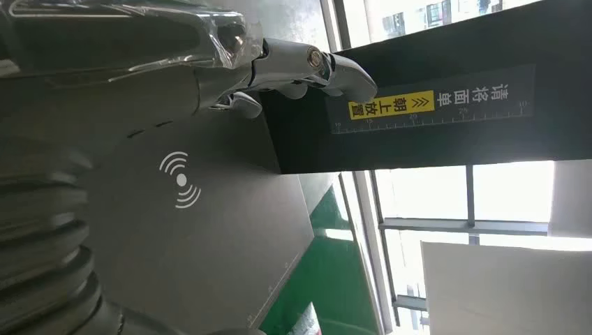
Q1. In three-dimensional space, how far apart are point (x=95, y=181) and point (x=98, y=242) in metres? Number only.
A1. 0.039

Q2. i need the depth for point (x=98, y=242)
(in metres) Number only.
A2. 0.188

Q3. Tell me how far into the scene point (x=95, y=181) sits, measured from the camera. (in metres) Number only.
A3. 0.189

